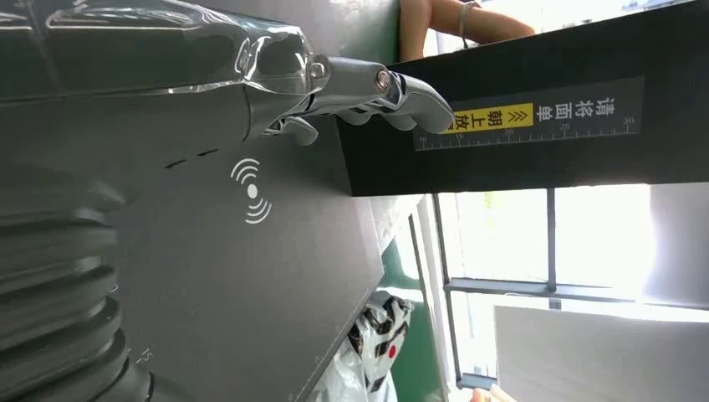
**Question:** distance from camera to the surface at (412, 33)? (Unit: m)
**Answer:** The surface at (412, 33) sits about 0.679 m away.

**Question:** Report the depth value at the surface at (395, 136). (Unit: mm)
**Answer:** Roughly 406 mm.

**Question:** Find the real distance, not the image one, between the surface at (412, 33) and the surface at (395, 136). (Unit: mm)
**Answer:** My estimate is 374 mm.

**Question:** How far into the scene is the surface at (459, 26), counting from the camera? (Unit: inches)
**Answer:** Approximately 28.1 in.

